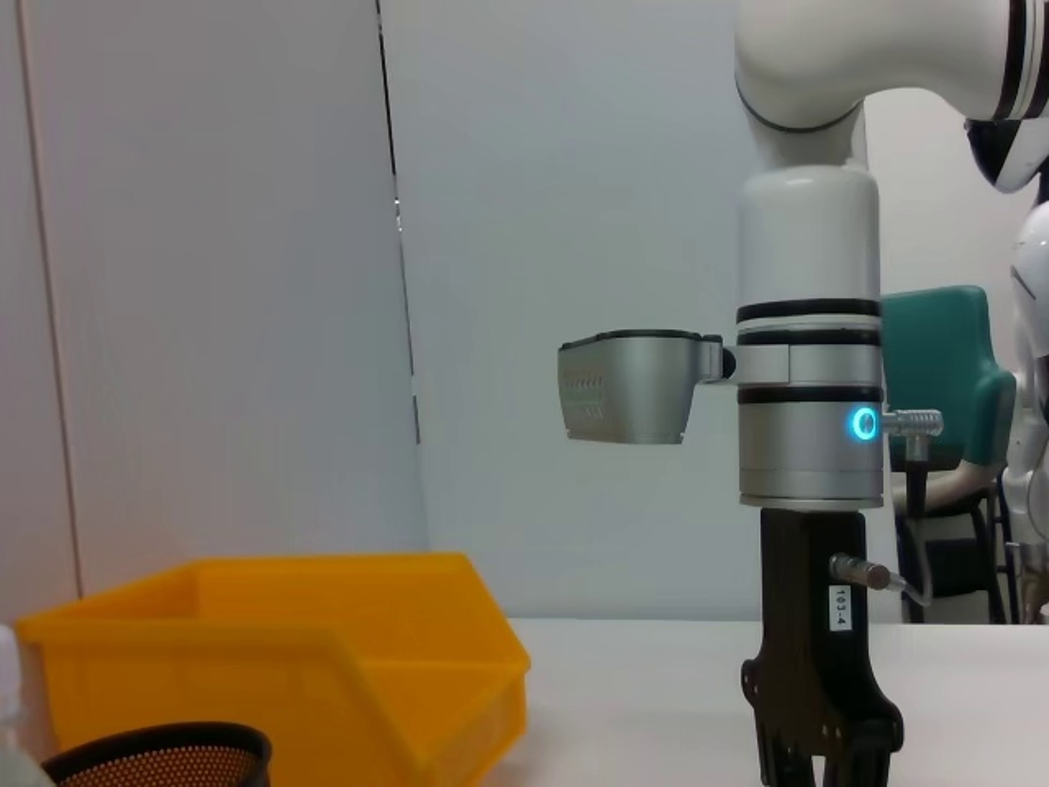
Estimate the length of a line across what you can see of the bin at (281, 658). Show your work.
Physical size ≈ 24.5 cm
Opposite edges: (40, 669), (528, 669)
Size in the image = 528 − 40 = 488 px
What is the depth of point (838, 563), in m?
0.384
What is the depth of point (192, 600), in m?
0.604
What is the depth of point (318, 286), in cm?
77.5
